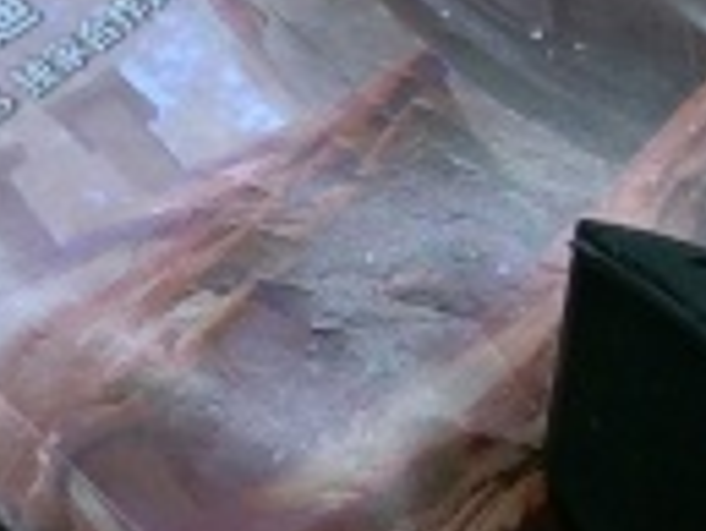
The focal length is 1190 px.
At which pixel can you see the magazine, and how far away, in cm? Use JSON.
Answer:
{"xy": [456, 128], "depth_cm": 12.6}

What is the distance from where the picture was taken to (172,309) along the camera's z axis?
0.10m

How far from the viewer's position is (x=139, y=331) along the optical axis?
100 millimetres

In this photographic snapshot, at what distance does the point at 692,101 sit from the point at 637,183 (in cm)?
1.7

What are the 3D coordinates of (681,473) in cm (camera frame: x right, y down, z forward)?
(2.1, 1.4, 8.6)

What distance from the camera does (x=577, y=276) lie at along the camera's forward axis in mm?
99

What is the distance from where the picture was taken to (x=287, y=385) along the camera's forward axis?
10.1cm

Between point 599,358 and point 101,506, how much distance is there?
0.04m

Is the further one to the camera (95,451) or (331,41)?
(331,41)

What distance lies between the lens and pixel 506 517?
0.10 m

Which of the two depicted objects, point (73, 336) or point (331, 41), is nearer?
point (73, 336)

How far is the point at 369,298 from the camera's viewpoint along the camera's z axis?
10.9 cm

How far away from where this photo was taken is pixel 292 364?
0.337 ft

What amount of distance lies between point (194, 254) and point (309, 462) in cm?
2.1

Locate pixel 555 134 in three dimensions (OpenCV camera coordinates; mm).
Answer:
(20, -14, 130)

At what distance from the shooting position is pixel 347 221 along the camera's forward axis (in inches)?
4.48

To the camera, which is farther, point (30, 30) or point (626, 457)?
point (30, 30)

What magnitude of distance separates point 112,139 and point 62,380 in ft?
0.09
